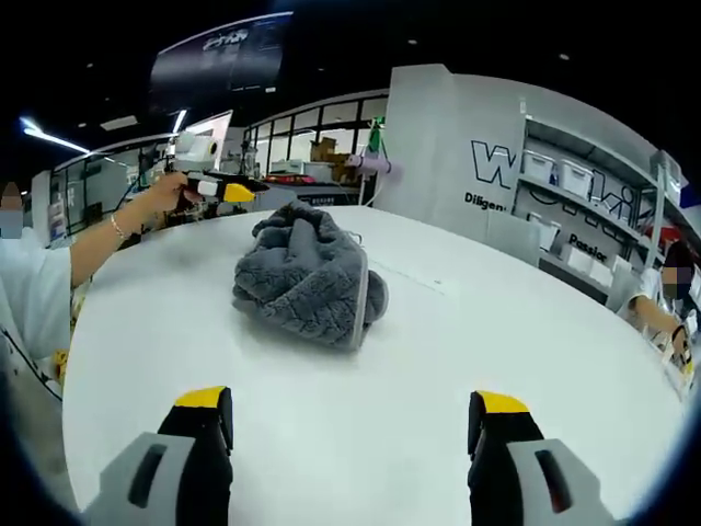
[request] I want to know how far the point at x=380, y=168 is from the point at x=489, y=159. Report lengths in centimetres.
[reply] 121 centimetres
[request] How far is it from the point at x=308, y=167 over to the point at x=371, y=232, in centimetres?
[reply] 229 centimetres
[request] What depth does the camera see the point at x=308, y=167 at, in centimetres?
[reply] 252 centimetres
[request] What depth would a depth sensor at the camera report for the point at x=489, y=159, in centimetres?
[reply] 186 centimetres
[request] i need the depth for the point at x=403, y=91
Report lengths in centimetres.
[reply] 221 centimetres
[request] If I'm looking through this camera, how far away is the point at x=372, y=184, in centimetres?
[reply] 272 centimetres
